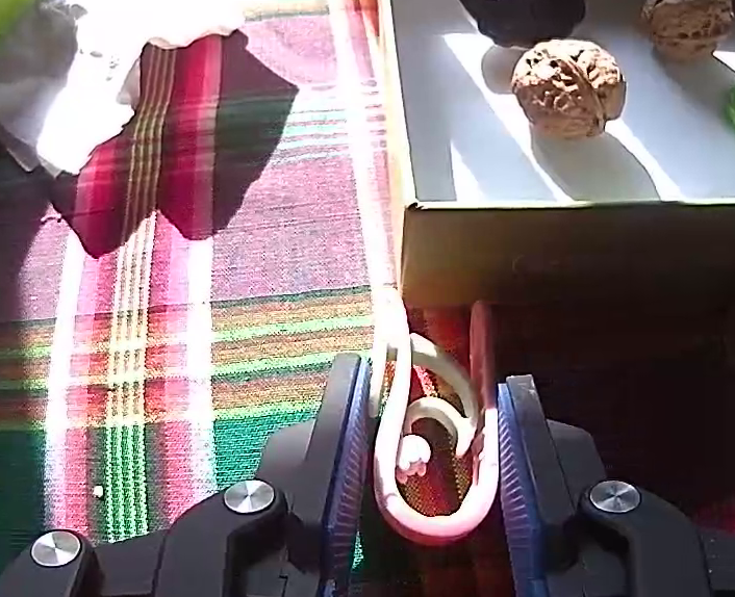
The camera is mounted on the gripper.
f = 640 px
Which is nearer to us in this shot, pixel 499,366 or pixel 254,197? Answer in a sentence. Between pixel 499,366 and pixel 254,197, the one closer to the camera is pixel 499,366.
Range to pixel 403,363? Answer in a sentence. Judging by eye, pixel 403,363 is 12.9 centimeters from the camera.
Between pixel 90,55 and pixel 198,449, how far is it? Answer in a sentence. The distance separating pixel 198,449 and pixel 90,55 is roughly 11.5 centimeters.
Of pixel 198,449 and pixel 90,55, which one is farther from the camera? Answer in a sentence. In terms of distance to the camera, between pixel 90,55 and pixel 198,449 the larger belongs to pixel 90,55.
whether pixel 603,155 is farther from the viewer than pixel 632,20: No.
